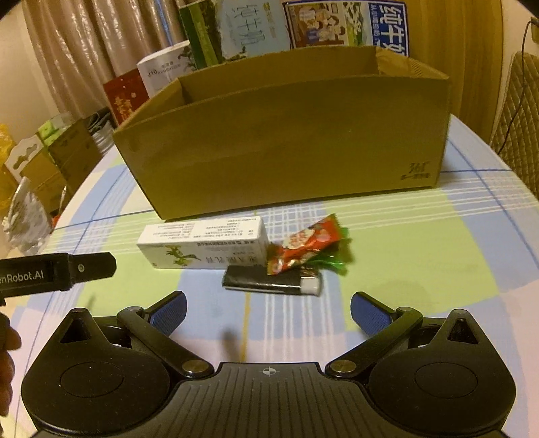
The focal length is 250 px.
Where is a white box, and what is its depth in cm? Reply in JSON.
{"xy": [208, 244], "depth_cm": 21.1}
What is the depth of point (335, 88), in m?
0.173
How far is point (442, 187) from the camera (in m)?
0.245
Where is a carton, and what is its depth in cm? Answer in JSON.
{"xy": [324, 120], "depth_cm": 19.6}
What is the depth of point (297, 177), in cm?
24.4
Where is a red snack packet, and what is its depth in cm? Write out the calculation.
Position in the image: (306, 244)
Edge pixels: (267, 264), (340, 227)
Size in pixels = √((340 - 267)² + (264 - 227)²) = 82 px
Real size ≈ 6.9 cm
Depth = focal length · real size / size in pixels = 250 · 6.9 / 82 = 21.0 cm
